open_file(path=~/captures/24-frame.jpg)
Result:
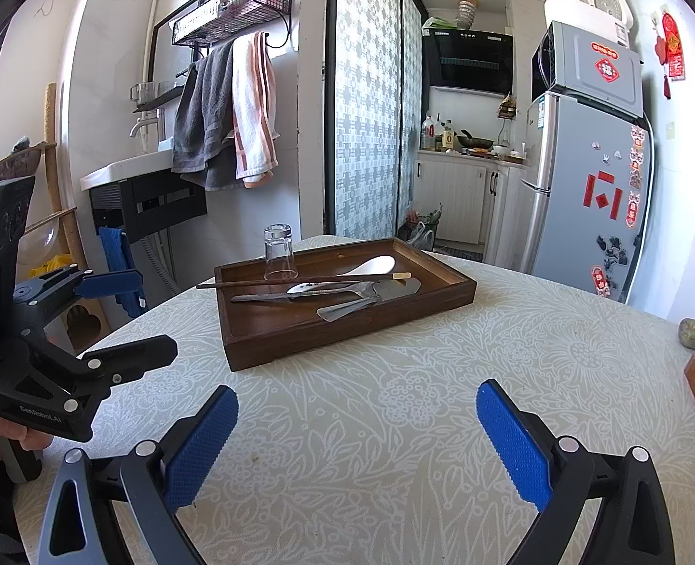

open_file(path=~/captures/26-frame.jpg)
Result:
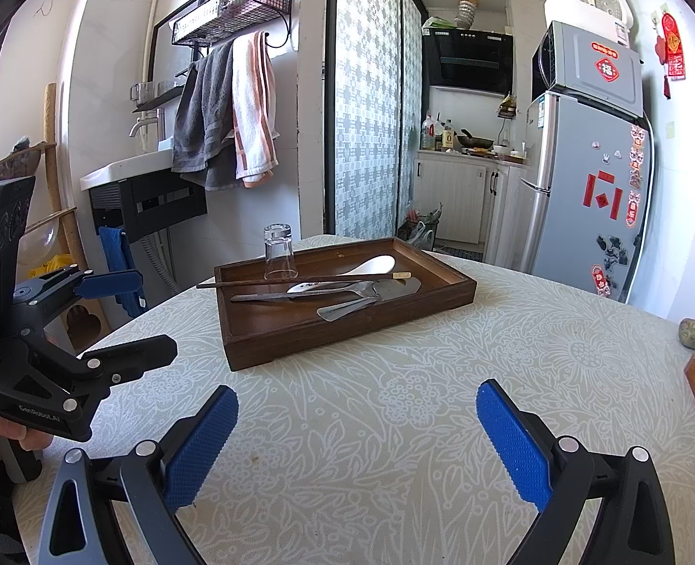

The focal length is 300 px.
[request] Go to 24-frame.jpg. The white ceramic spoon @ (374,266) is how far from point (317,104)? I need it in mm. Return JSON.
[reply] {"answer_mm": 643}
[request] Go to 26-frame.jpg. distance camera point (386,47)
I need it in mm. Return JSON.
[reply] {"answer_mm": 1181}
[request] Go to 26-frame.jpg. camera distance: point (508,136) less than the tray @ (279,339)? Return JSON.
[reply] {"answer": false}
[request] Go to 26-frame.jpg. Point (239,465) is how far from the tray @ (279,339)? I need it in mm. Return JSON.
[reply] {"answer_mm": 113}
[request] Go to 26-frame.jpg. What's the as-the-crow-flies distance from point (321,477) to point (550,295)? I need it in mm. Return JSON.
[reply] {"answer_mm": 384}
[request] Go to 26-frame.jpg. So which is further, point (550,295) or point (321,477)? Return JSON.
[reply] {"answer": "point (550,295)"}
